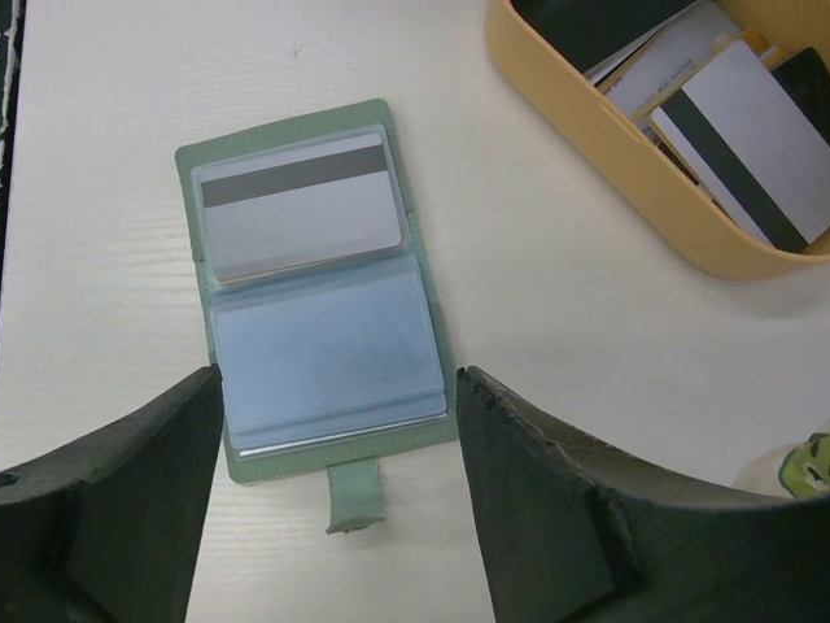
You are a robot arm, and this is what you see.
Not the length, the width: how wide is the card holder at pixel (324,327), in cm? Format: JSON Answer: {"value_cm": 10.0}
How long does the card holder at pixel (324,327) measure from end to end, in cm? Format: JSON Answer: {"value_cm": 16.1}
